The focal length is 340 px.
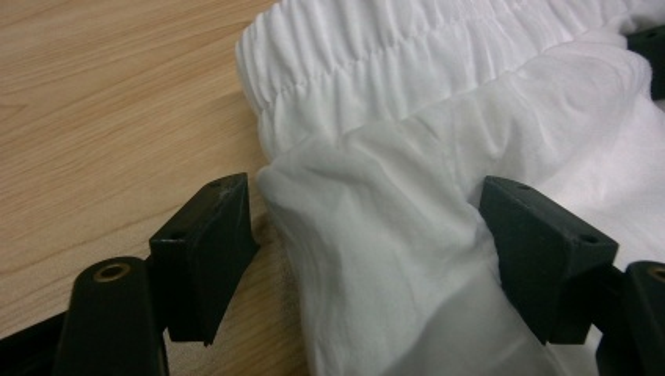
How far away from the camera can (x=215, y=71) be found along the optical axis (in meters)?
0.137

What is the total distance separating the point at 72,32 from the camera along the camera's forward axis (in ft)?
0.476

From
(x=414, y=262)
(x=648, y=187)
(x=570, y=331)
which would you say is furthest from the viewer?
(x=648, y=187)

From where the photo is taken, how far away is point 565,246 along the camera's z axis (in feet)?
0.221

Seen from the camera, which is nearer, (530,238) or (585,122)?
(530,238)

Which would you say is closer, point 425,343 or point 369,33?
point 425,343

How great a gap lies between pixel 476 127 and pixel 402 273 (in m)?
0.054

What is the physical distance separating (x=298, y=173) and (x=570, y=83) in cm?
10.5

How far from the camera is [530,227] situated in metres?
0.078

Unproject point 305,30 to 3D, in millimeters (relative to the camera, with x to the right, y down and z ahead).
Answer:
(-8, -51, 110)

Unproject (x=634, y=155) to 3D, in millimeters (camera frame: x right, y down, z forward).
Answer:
(112, -12, 124)

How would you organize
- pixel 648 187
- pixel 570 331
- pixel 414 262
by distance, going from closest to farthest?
pixel 570 331, pixel 414 262, pixel 648 187

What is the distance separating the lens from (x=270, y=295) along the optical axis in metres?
0.090

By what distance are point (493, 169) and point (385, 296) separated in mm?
55

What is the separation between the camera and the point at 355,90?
109mm

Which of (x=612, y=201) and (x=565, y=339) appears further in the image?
(x=612, y=201)

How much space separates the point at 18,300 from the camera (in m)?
0.094

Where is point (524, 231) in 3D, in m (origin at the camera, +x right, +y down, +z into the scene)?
(0.046, 0.010, 0.080)

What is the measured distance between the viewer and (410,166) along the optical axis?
0.325 feet

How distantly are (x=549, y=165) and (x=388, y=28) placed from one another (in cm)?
6.8

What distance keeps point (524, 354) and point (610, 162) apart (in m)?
0.086

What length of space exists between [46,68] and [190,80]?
59mm

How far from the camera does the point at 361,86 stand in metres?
0.109
